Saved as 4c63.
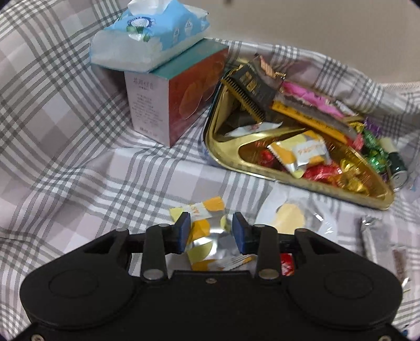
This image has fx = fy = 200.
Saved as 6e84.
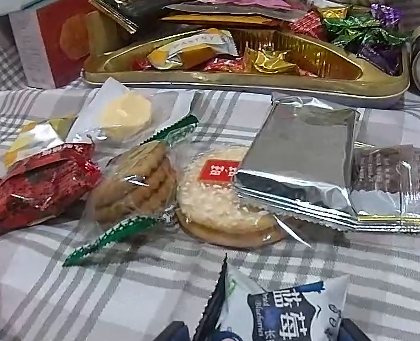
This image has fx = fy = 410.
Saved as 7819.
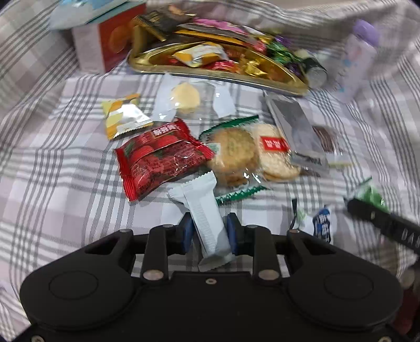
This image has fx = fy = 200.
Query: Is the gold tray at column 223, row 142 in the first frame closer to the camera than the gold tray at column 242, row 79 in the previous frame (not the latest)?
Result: Yes.
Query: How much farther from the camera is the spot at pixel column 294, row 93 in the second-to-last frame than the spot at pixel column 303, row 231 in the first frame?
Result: 21.1 cm.
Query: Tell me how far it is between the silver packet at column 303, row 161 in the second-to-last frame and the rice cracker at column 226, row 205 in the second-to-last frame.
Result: 4.4 cm.
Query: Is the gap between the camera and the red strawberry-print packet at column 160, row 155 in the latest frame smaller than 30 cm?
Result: Yes.
